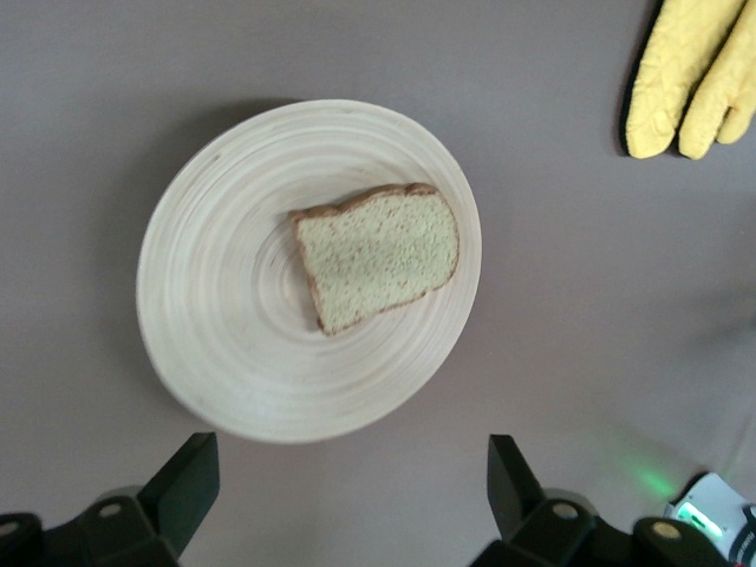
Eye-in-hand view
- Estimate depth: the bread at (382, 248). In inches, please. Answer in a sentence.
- The estimated depth of the bread at (382, 248) from the camera is 15.9 inches.
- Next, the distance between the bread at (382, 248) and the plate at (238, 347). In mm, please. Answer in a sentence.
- The estimated distance from the plate at (238, 347) to the bread at (382, 248) is 151 millimetres.
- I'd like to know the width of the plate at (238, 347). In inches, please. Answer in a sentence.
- In reality, the plate at (238, 347) is 11.8 inches wide.
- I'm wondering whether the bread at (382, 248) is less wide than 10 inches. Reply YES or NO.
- YES
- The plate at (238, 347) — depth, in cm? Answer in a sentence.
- The range from the camera to the plate at (238, 347) is 39.4 centimetres.
